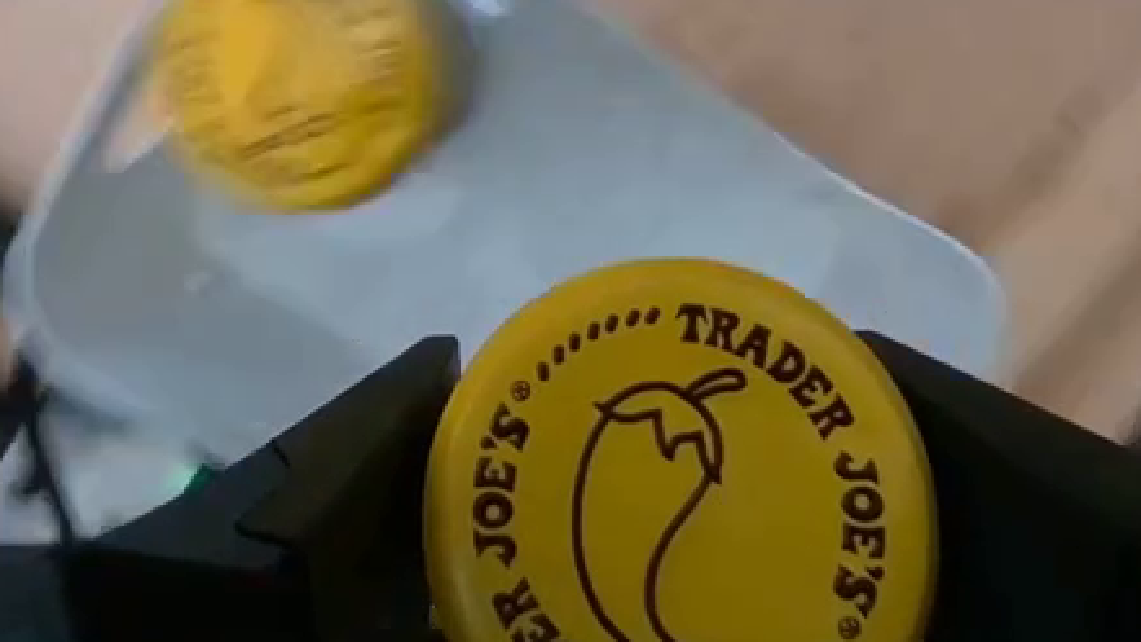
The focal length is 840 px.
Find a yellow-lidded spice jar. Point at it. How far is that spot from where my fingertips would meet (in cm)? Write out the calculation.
Where the fingertips would meet: pixel (641, 381), depth ~ 11.0 cm
Yellow-lidded spice jar: pixel (673, 485), depth ~ 7.5 cm
Forward = object depth - fingertip depth = 7.5 - 11.0 = -3.5 cm
Right of the fingertips ~ 0.0 cm
Down from the fingertips ~ 0.3 cm
Total distance = sqrt(forward**2 + right**2 + down**2) = sqrt((-3.5)**2 + 0.0**2 + 0.3**2) = 3.5 cm
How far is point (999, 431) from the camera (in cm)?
7.5
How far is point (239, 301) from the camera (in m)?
0.255
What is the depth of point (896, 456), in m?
0.076
